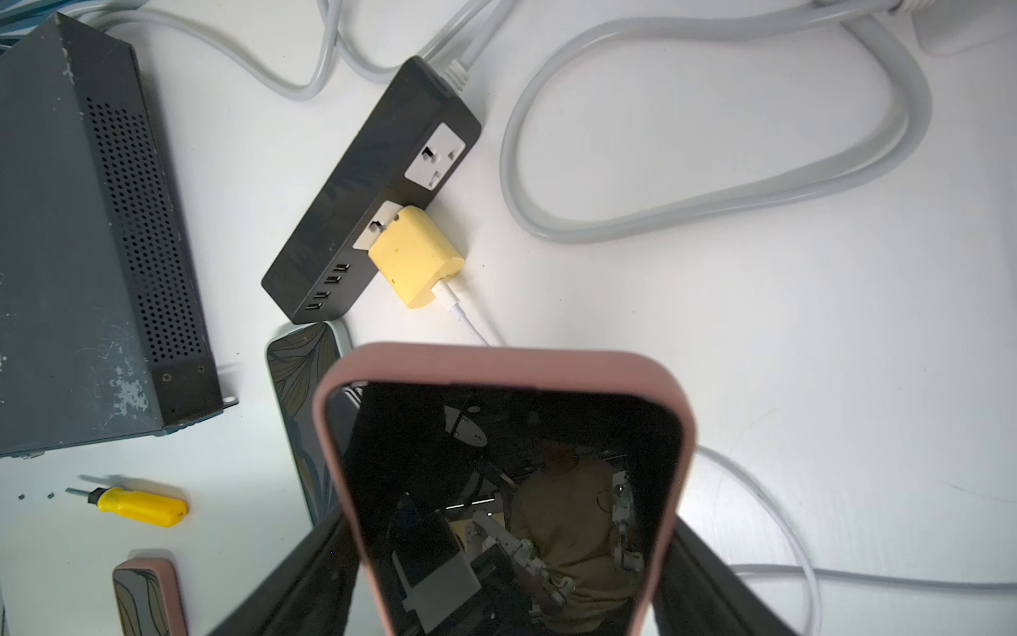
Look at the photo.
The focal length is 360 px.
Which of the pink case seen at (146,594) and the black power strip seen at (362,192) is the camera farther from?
pink case
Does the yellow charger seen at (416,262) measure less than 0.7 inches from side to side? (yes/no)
No
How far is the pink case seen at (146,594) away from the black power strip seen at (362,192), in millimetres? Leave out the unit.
418
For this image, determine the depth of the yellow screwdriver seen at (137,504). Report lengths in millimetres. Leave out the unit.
319
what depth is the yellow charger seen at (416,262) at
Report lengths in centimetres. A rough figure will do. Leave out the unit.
21
